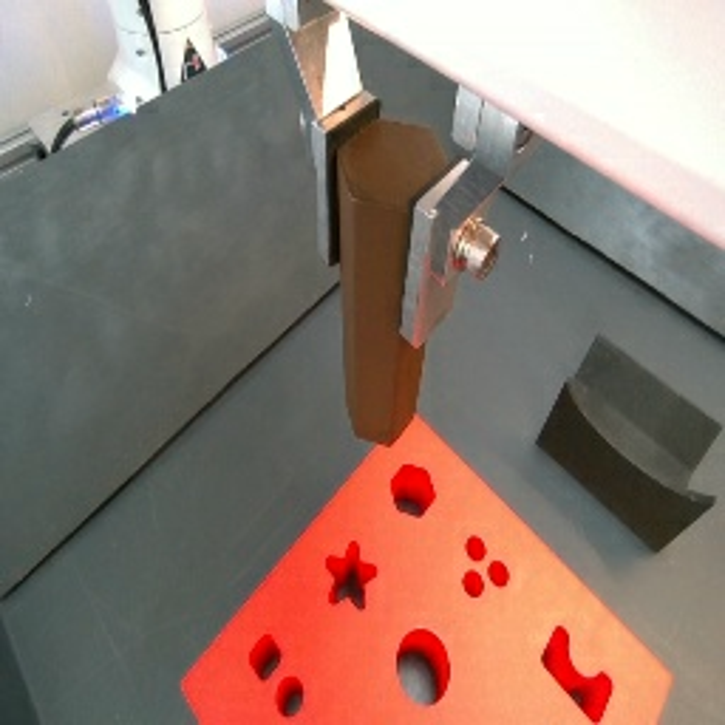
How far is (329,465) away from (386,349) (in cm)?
26.6

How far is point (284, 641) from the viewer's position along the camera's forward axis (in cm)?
29.5

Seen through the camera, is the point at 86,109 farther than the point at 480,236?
Yes

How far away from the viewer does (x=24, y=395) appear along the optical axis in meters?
0.352

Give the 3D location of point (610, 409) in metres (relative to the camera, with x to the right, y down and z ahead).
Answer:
(0.256, 0.033, 0.439)

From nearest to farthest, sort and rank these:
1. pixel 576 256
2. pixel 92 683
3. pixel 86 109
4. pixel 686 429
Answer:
1. pixel 92 683
2. pixel 686 429
3. pixel 576 256
4. pixel 86 109

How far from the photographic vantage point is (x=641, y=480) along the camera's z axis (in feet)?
1.158

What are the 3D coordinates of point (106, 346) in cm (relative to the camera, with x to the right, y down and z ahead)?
(-21.5, -1.2, 38.2)

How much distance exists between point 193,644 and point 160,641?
27 mm

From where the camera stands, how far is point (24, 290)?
35.2 cm

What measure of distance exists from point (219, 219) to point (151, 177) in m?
0.066

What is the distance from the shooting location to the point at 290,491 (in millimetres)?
400

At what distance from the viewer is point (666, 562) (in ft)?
1.222

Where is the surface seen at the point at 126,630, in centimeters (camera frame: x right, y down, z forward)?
(-17.8, 15.5, 34.3)

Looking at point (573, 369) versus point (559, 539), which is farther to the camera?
point (573, 369)

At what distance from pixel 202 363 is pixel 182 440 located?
5.8cm

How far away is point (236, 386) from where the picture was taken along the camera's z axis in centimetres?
45.3

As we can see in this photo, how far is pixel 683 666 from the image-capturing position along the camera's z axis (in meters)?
0.336

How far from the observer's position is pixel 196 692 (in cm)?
28.0

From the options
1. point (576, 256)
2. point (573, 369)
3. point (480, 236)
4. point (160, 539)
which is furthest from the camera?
point (576, 256)

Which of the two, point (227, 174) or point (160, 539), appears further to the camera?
point (227, 174)

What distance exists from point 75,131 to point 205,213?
32.2 cm

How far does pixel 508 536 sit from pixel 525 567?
0.020 m
